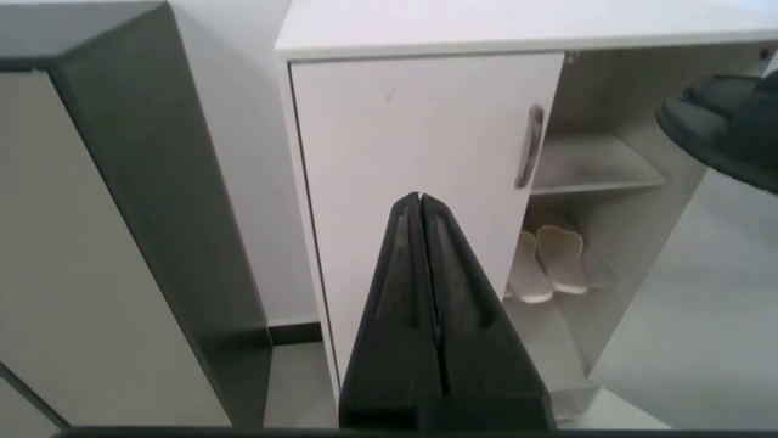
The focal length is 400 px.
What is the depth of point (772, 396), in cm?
54.8
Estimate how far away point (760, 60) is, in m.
0.401
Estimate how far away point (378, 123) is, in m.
0.372
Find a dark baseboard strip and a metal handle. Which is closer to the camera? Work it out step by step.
Dark baseboard strip: at (298, 333), depth ≈ 95.7 cm
Metal handle: at (528, 163), depth ≈ 41.6 cm
Comparison: 41.6 < 95.7
Closer: metal handle
